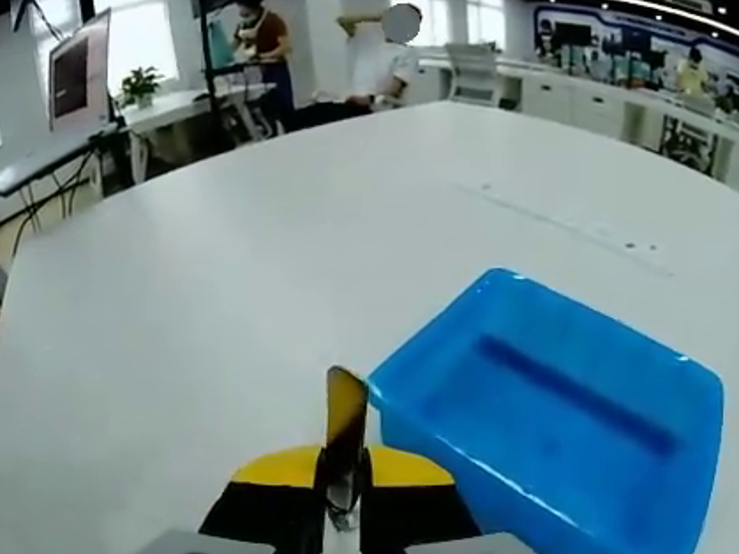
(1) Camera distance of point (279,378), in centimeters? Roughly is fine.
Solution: about 23 cm
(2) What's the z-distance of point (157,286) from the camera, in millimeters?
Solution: about 316 mm
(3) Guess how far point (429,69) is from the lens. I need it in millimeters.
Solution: about 2599 mm
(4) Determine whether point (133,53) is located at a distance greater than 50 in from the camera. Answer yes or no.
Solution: yes
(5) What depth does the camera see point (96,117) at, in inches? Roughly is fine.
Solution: about 20 in
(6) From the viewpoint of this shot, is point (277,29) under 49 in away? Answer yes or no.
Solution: no
